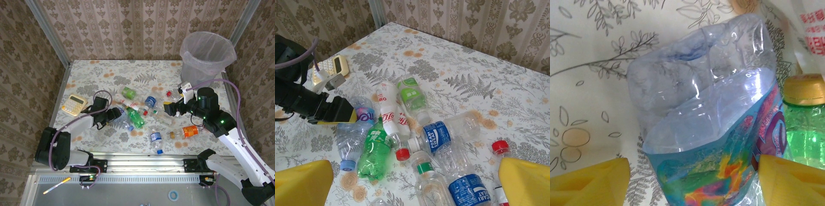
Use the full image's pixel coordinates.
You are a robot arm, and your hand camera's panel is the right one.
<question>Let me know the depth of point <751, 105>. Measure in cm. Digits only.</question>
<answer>8.1</answer>
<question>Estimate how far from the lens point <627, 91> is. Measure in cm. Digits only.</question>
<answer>9.8</answer>
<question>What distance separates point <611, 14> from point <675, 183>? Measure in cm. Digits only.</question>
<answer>9.3</answer>
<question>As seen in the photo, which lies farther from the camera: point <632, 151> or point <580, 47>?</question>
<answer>point <632, 151></answer>
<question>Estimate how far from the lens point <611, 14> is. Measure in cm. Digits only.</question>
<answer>8.8</answer>
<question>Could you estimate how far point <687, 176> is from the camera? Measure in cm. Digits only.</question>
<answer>7.9</answer>
